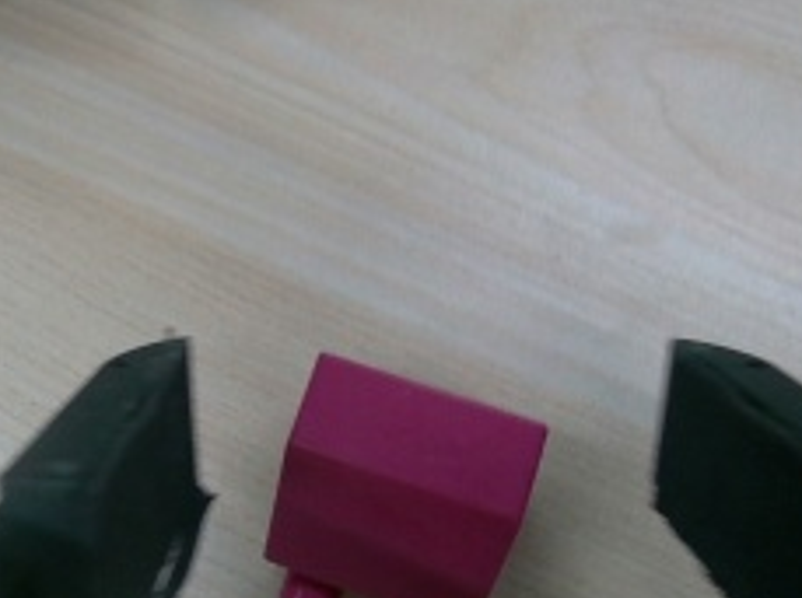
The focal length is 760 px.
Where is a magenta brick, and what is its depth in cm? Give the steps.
Pixel: (404, 498)
Edges: (281, 471), (514, 548)
Size in the image = √((514 − 281)² + (548 − 471)²) = 245 px
Actual size ≈ 3.3 cm
Distance from the camera = focal length × actual size / size in the image = 760 × 3.3 / 245 = 10.2 cm
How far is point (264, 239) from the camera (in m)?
0.142
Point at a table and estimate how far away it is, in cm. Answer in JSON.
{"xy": [705, 131], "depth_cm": 14.5}
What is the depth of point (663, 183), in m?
0.143
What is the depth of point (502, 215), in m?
0.142
